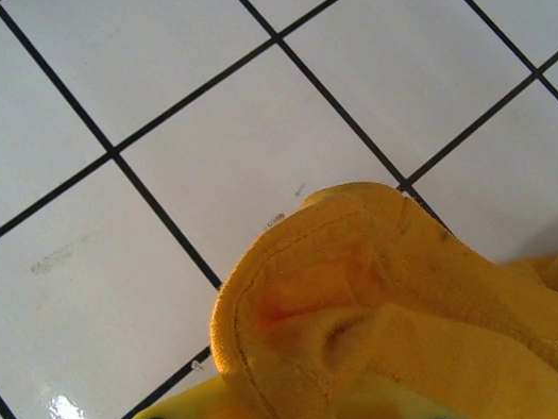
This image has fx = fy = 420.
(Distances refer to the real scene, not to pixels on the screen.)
line length the spot at (206, 62) to the spot at (270, 48): 3 centimeters
shallower of the spot at (176, 371) and the spot at (270, 48): the spot at (176, 371)
the spot at (31, 28) z distance from camera: 21 centimeters
point-to-point distance the spot at (208, 275)–the spot at (203, 99): 9 centimeters
